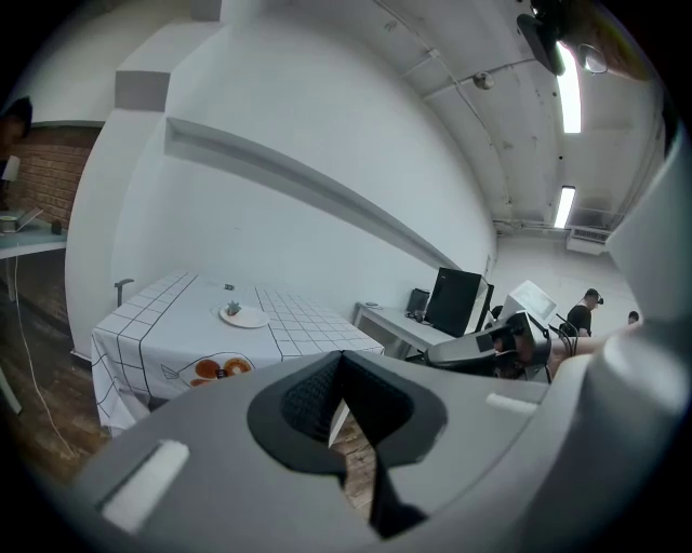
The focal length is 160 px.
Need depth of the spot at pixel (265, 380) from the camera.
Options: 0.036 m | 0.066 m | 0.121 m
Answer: 0.066 m
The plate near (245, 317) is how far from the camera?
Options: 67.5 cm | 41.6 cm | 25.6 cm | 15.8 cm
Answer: 41.6 cm
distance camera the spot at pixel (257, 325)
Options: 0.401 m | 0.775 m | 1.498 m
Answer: 0.401 m
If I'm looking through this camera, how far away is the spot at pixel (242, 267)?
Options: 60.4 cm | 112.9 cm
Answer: 60.4 cm
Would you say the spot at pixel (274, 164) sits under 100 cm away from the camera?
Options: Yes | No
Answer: Yes
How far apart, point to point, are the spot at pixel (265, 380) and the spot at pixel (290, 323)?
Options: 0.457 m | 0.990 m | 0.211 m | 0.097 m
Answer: 0.457 m
